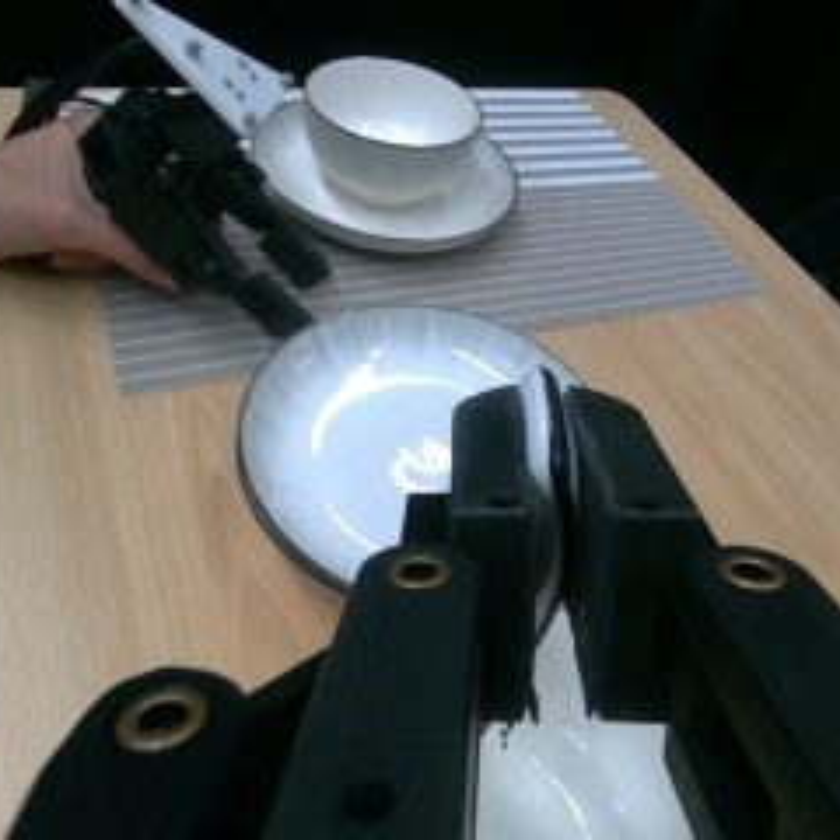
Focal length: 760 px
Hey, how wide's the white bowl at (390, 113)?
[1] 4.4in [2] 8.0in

1

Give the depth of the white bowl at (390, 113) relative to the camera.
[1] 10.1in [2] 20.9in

2

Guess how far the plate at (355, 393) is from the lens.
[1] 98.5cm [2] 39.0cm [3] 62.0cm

2

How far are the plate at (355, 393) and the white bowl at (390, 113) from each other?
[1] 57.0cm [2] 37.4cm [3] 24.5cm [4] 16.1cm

3

